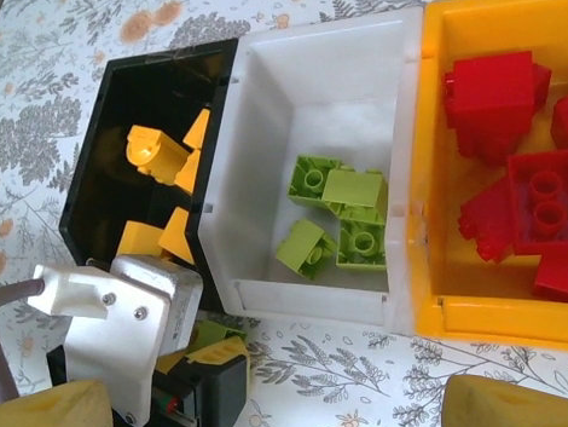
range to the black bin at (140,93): 38 centimeters
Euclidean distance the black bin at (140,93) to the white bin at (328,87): 15 centimeters
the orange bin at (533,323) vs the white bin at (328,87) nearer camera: The orange bin
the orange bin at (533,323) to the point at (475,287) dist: 5 centimeters
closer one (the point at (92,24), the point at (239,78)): The point at (239,78)
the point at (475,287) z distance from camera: 28 centimeters
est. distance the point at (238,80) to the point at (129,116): 12 centimeters
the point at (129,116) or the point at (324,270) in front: The point at (324,270)
